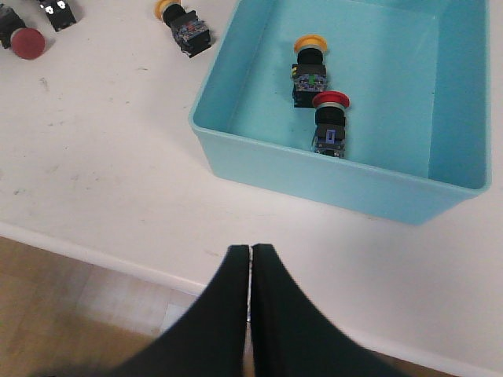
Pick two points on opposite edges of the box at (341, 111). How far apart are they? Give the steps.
True size ≈ 24.4 cm
Endpoints: (192, 111), (487, 111)
Size in the image = 487 - 192 = 295 px
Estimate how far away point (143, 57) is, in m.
0.473
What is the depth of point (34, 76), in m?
0.459
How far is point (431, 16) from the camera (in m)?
0.501
